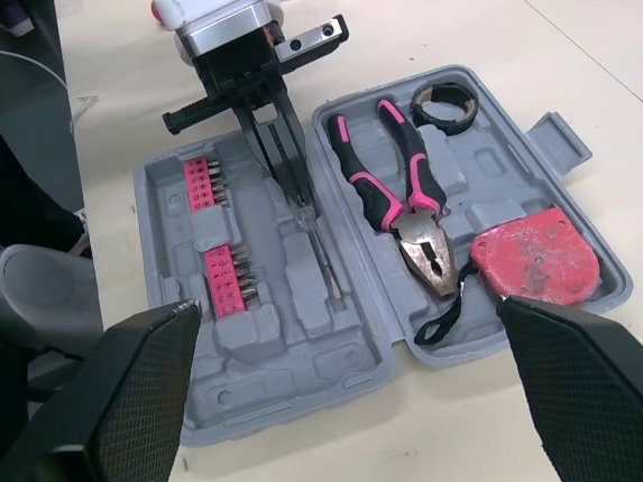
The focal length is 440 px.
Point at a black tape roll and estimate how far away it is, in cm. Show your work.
Pixel: (451, 92)
Opposite edges: (413, 97), (474, 115)
Apparent size = sqrt((474 - 413)**2 + (115 - 97)**2) = 64 px
Actual size ~ 4.4 cm
Depth = focal length * actual size / apparent size = 440 * 4.4 / 64 = 30.3 cm
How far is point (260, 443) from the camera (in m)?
0.222
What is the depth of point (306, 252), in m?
0.258
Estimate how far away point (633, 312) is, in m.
0.230
